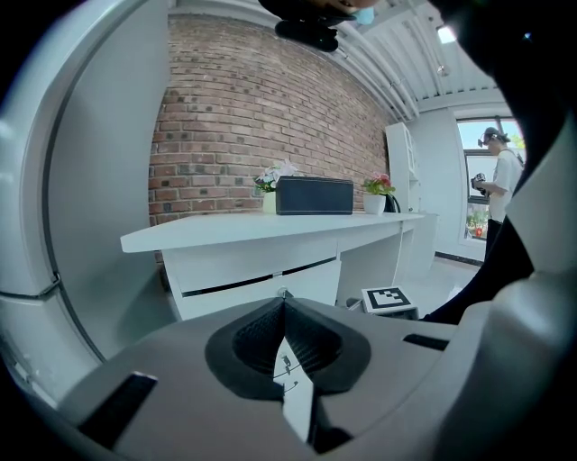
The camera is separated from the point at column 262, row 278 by 228 millimetres.
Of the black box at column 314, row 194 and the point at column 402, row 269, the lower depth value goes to the black box at column 314, row 194.
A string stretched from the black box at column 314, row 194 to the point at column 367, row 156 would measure 1553 millimetres.
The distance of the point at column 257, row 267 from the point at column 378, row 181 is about 502 millimetres.
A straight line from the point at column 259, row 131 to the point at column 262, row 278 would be 870 millimetres long.
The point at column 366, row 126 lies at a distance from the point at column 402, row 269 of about 1695 millimetres.
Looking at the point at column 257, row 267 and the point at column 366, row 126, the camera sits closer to the point at column 257, row 267.
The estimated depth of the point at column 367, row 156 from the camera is 1396 millimetres.
